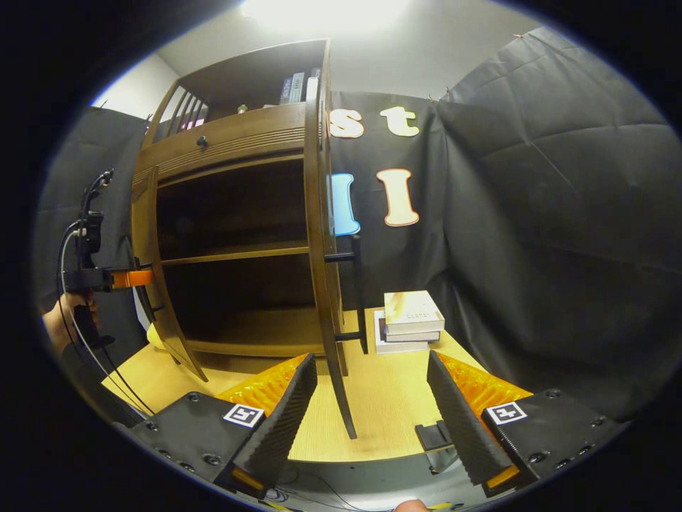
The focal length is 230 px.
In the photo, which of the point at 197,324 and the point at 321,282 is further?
the point at 197,324

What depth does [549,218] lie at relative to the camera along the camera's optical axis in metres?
0.417

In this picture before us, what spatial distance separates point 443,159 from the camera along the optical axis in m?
1.000

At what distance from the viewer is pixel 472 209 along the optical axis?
0.821 meters

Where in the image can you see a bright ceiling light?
(320, 14)

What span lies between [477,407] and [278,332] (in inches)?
24.17

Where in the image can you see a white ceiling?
[405, 49]

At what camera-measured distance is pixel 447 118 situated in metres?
0.897

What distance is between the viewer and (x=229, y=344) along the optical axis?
20.70 inches

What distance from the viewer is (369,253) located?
104.2 centimetres

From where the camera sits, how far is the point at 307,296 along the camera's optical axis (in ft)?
2.686

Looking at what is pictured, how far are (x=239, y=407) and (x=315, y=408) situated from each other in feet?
1.571

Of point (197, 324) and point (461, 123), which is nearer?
point (197, 324)

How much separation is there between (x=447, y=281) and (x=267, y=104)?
1.213 meters

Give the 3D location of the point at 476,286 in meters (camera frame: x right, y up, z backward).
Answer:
(0.559, -0.146, -0.822)

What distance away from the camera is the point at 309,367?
0.436 ft

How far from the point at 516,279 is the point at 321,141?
0.735 meters

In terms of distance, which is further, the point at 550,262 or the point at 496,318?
the point at 496,318

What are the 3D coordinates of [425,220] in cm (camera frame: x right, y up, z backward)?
(41.7, 20.6, -106.5)
